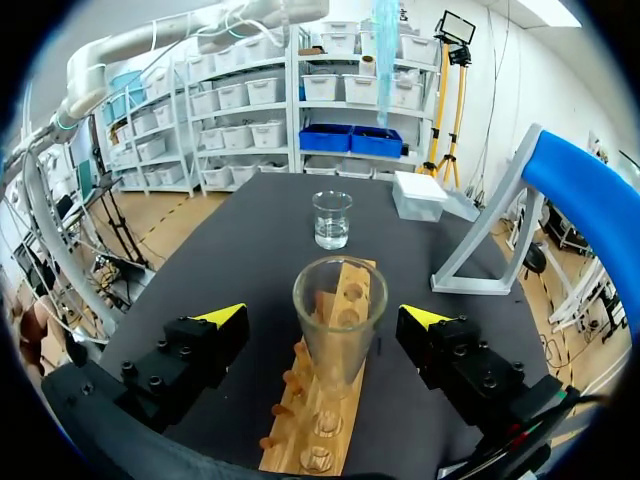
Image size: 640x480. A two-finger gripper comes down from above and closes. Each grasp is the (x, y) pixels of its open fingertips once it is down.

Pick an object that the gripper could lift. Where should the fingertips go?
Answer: [[307, 215], [357, 216]]

